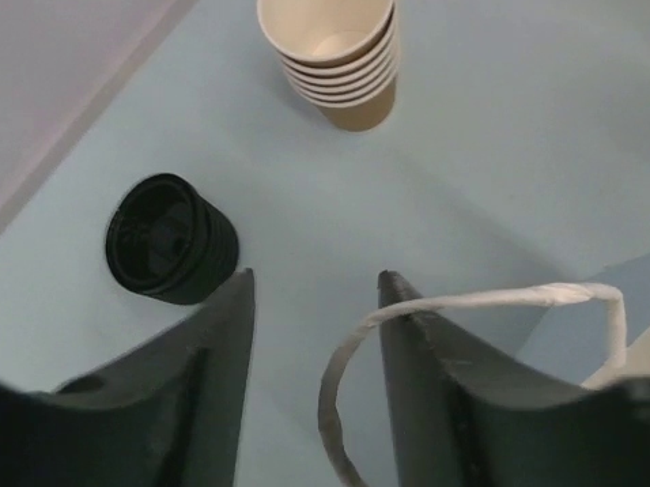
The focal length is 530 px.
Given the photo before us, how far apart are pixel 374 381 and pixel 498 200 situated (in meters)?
0.177

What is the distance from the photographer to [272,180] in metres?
0.477

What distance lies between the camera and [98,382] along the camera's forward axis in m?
0.075

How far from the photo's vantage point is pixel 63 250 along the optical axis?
0.510 m

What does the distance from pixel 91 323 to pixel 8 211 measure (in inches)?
6.34

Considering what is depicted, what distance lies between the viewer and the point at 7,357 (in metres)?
0.501

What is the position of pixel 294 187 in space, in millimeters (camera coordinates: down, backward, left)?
(-50, -472, 27)

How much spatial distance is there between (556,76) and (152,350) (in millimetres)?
445

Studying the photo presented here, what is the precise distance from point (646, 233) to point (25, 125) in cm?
55.8

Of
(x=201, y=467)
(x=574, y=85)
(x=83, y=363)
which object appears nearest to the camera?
(x=201, y=467)

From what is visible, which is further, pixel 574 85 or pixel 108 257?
pixel 574 85

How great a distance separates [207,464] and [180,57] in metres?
0.510

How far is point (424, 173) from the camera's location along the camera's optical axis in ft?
1.474

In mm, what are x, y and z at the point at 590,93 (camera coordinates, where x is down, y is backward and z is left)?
(-124, -433, -220)

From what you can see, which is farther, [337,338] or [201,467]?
[337,338]

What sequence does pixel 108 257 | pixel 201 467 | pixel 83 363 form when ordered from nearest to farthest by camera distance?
pixel 201 467
pixel 108 257
pixel 83 363

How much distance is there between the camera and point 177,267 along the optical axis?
377mm

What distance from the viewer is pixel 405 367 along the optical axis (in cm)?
9.7

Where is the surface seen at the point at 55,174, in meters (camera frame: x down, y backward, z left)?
(-0.070, -0.531, 0.274)

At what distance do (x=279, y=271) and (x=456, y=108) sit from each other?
0.207m

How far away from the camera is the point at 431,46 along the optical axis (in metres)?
0.470

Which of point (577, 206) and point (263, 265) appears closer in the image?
point (577, 206)

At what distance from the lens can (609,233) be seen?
1.348 ft
